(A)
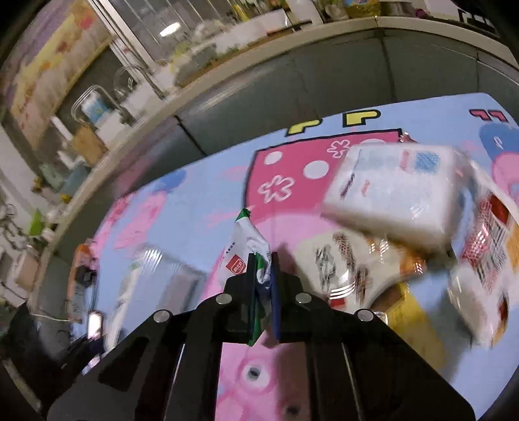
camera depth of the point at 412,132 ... 172mm
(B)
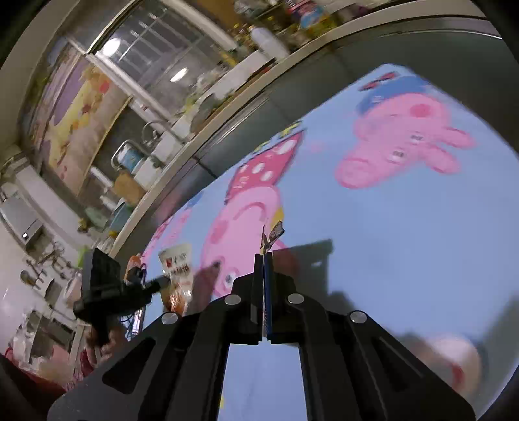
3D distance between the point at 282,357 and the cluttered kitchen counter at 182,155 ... 796mm
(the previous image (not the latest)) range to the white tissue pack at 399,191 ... 96mm
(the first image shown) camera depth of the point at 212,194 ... 281mm
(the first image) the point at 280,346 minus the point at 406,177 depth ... 30mm
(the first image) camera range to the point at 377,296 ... 102mm
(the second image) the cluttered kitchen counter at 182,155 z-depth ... 761mm
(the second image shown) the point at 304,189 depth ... 252mm
